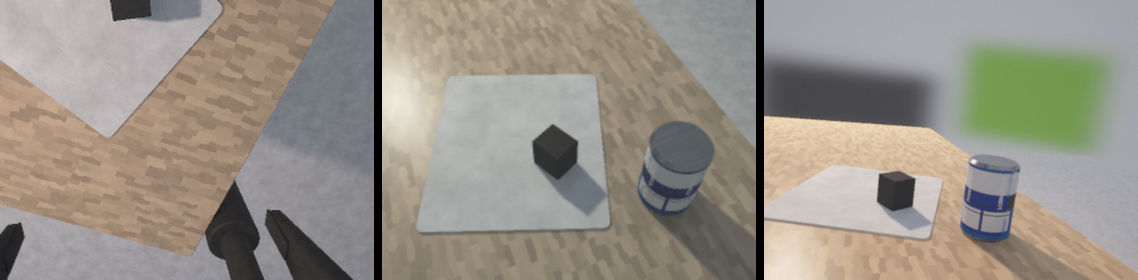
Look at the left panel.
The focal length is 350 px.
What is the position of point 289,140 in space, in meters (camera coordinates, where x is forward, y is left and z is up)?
(1.588, -0.436, -0.004)

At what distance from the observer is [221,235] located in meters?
0.608

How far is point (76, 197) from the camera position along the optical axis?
56.8cm

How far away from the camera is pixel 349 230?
1854 mm

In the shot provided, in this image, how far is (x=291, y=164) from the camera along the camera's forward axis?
5.392ft

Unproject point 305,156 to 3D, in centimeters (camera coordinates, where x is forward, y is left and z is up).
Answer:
(163.5, -51.8, -7.6)

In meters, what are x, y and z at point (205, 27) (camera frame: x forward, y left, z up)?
(0.475, -0.023, 0.148)

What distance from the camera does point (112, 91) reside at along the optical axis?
495 millimetres

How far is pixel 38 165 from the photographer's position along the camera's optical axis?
1.750 ft

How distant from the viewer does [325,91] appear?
151.0 centimetres

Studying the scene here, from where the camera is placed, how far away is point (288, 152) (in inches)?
63.49

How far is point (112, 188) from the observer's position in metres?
0.568
